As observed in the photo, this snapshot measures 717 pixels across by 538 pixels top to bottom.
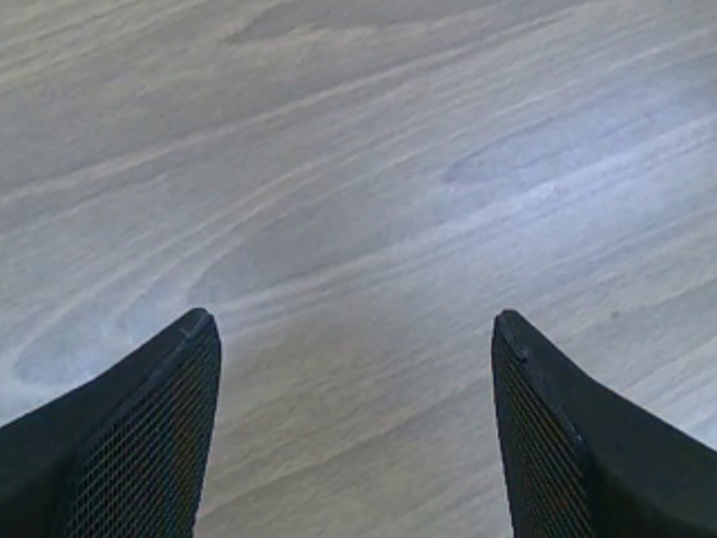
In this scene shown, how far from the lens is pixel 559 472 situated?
9.0 cm

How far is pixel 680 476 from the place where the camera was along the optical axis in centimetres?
7.9

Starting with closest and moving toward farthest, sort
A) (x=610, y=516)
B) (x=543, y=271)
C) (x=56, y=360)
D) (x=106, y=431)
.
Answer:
(x=610, y=516), (x=106, y=431), (x=56, y=360), (x=543, y=271)

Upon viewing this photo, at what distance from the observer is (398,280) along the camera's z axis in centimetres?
29.5

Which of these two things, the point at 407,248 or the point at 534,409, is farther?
the point at 407,248

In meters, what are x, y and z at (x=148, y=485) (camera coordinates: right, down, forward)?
(-0.025, 0.026, 0.107)

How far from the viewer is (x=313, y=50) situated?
300 mm

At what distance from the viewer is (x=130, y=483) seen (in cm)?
10.0

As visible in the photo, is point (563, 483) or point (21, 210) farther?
point (21, 210)

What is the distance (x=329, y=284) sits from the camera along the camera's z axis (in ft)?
0.957

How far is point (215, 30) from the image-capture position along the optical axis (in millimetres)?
297

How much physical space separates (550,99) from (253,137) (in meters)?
0.106

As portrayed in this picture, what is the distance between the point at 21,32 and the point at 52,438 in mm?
233

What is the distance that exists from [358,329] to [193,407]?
163mm

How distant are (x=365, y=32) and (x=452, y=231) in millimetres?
76

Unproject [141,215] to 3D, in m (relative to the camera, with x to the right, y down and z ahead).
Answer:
(-0.070, -0.018, 0.287)

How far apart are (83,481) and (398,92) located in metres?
0.235

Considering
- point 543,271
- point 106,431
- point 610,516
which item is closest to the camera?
point 610,516

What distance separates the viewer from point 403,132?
300 millimetres

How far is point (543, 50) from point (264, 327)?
0.458 ft

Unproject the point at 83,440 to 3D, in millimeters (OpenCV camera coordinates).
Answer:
(-28, 18, 92)

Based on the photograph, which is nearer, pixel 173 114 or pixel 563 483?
pixel 563 483

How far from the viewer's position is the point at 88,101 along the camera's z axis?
0.948 feet
